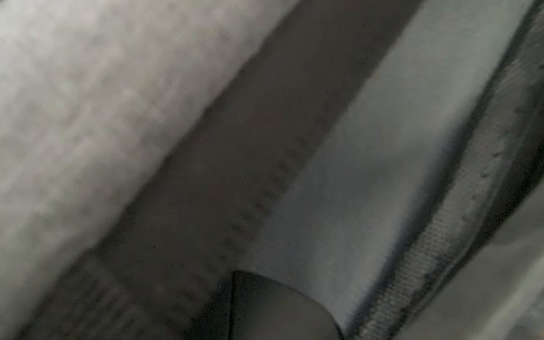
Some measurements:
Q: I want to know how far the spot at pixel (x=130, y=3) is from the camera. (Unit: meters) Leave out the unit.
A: 0.051
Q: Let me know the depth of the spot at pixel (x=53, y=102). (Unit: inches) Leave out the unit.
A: 1.9
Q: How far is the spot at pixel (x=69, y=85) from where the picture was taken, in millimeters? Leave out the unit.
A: 48
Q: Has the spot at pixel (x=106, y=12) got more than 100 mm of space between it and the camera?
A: Nope
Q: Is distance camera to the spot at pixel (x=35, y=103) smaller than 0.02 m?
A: Nope
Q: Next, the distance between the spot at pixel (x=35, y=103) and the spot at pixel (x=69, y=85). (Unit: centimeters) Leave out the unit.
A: 0.5
